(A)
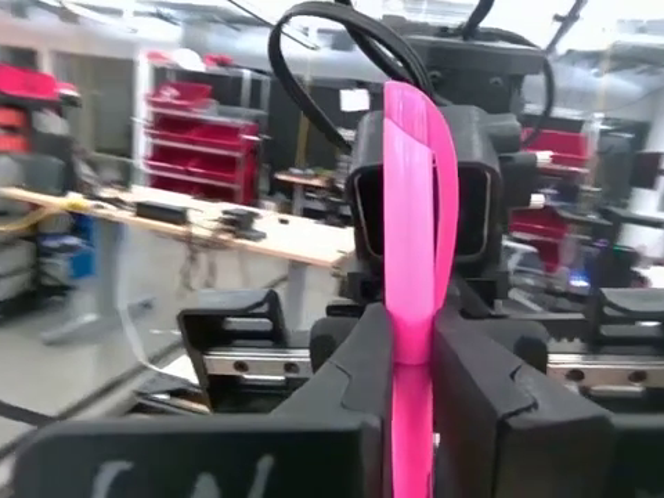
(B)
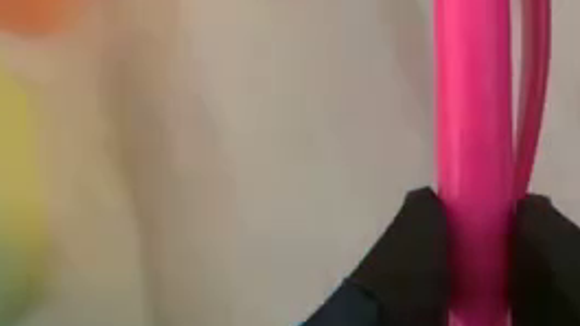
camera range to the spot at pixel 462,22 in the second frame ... 0.10 metres.
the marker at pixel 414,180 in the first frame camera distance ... 0.10 metres.
